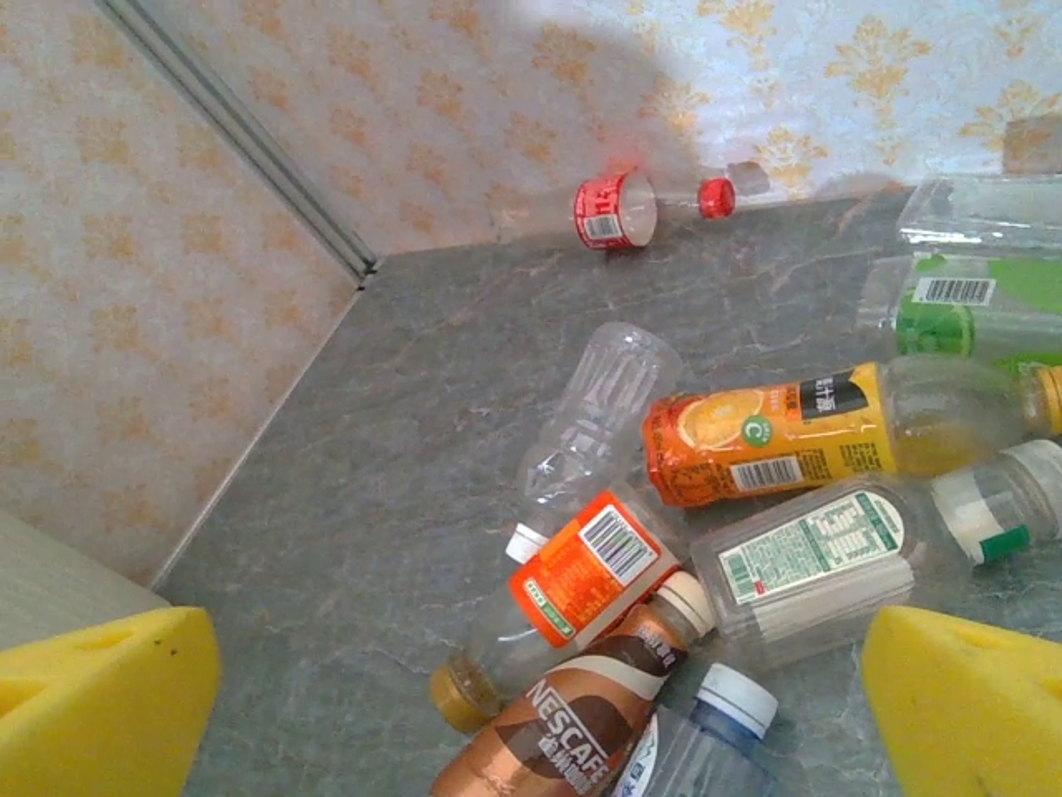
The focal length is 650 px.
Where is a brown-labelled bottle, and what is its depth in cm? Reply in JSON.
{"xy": [561, 739], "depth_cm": 28.9}
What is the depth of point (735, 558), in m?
0.297
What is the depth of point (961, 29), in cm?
37.4
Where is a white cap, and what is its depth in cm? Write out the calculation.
Position in the image: (732, 693)
Opposite edges: (728, 716), (751, 679)
Span in pixels = √((751 - 728)² + (716 - 679)²) = 44 px
Physical span ≈ 1.8 cm
Distance = focal length · physical span / span in pixels = 650 · 1.8 / 44 = 26.6 cm
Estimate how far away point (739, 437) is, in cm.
33.7
